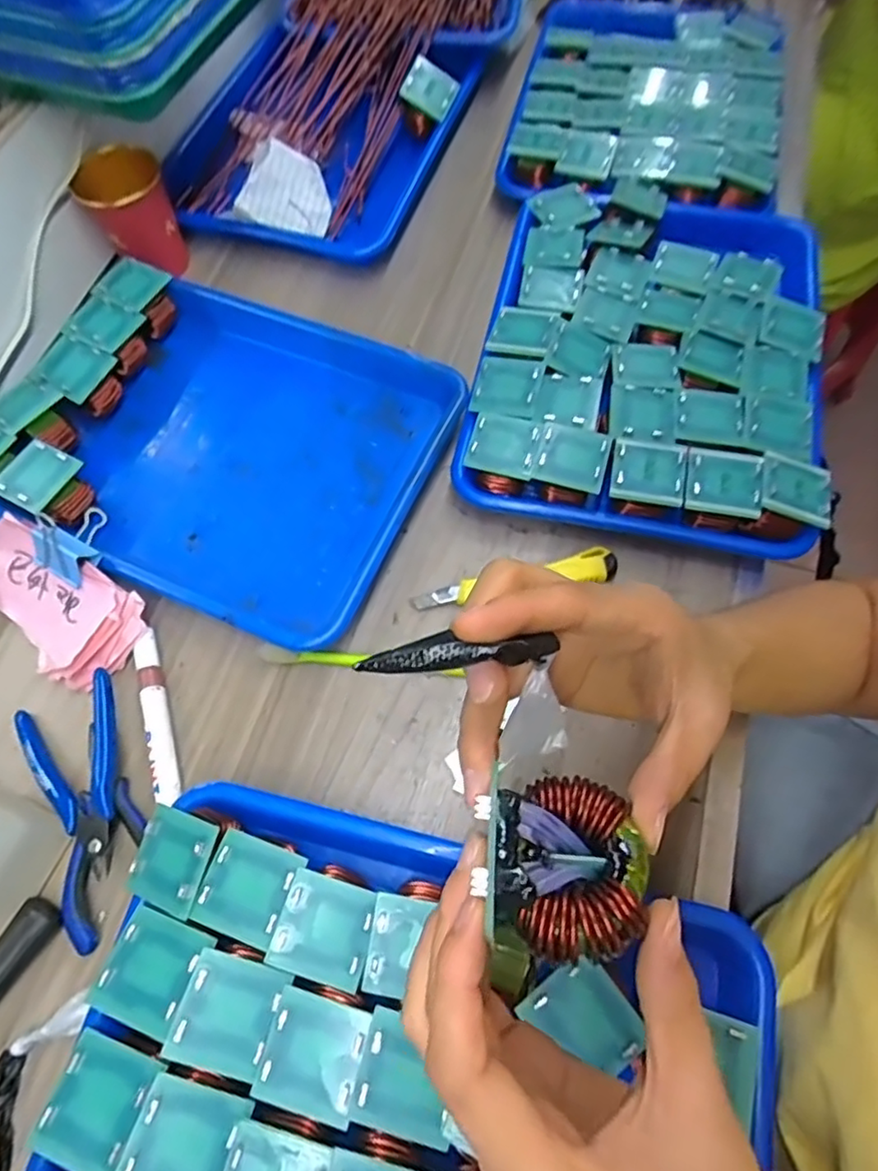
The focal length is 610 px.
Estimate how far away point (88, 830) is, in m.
0.355
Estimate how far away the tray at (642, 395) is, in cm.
46.5
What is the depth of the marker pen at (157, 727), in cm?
38.8
